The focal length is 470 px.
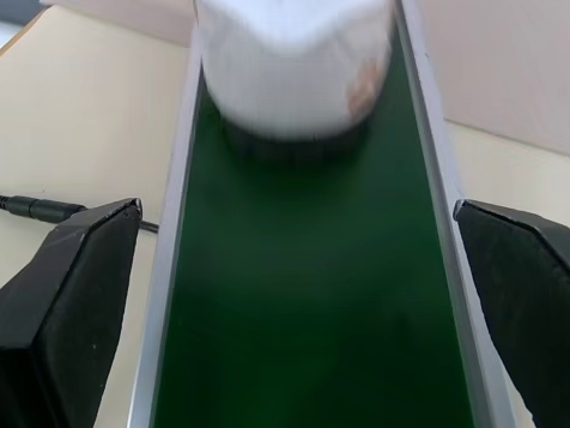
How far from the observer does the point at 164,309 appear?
125 millimetres

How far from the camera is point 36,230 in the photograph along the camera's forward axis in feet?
0.719

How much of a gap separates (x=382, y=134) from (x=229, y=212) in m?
0.050

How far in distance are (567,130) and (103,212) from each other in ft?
0.784

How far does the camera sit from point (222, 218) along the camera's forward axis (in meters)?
0.127

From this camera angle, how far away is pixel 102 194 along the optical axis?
230mm

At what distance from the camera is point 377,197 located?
12.7 cm

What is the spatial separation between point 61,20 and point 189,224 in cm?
25.5

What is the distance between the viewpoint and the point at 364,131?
5.45 inches

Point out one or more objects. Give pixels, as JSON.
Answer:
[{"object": "conveyor belt", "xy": [309, 336]}]

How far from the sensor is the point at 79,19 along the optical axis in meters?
0.307

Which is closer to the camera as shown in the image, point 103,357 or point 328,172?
point 103,357

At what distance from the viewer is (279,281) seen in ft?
0.380

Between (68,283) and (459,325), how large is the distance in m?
0.083

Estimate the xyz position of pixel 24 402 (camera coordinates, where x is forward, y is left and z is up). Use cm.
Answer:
(6.0, 3.4, -2.5)

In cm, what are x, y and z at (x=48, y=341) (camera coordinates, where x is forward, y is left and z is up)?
(5.9, 3.0, -1.6)

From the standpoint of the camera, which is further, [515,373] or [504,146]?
[504,146]

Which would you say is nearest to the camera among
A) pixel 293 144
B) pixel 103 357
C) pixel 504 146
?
pixel 103 357
